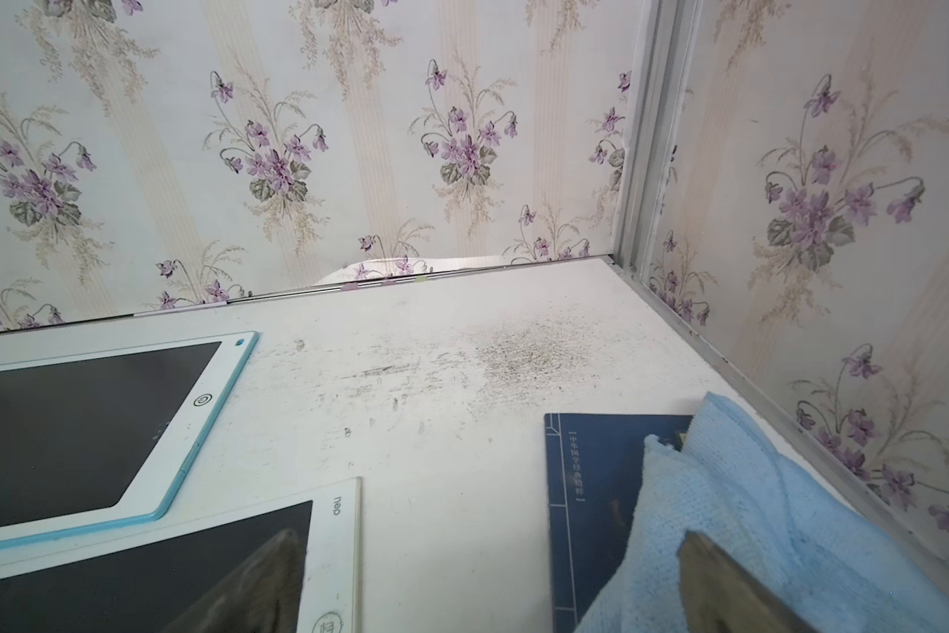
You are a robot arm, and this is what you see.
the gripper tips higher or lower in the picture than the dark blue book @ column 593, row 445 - lower
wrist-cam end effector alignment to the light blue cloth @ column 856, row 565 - 6.9 inches right; 3.2 inches down
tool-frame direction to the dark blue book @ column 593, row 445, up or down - down
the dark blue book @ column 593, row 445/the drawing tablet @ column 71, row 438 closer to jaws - the dark blue book
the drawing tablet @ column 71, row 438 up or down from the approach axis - down
